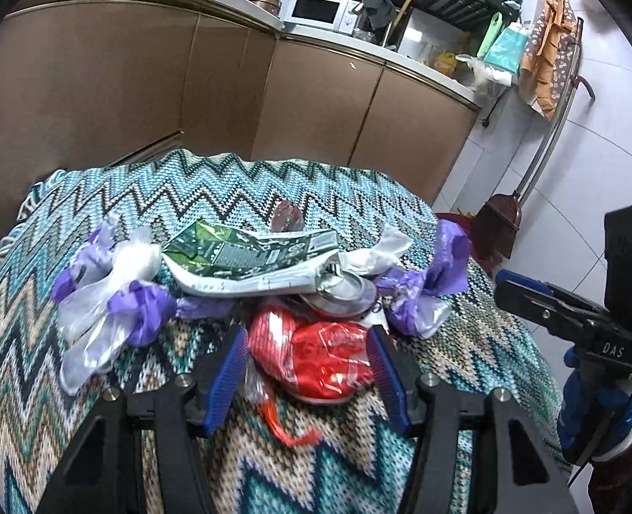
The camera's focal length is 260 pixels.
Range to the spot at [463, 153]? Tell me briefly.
About 95.7 centimeters.
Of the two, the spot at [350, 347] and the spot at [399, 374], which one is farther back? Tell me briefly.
The spot at [350, 347] is the more distant one.
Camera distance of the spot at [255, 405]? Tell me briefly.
Somewhere near 13.0 centimeters.
